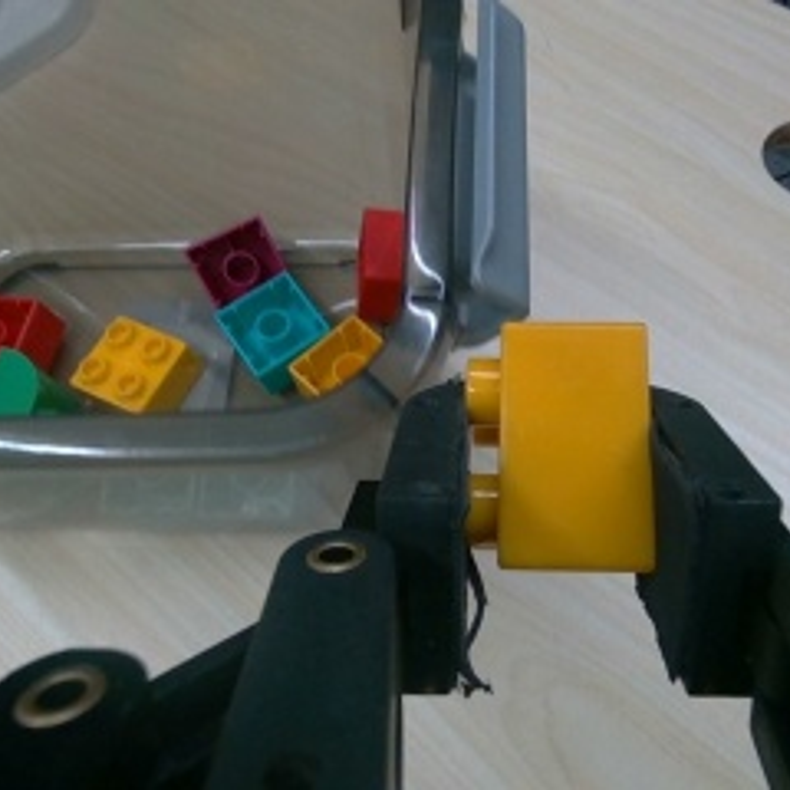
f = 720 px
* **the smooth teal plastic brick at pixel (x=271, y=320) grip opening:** 0.033 metres
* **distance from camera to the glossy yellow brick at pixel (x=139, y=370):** 0.263 metres
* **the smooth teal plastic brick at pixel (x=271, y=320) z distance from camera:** 0.271 metres
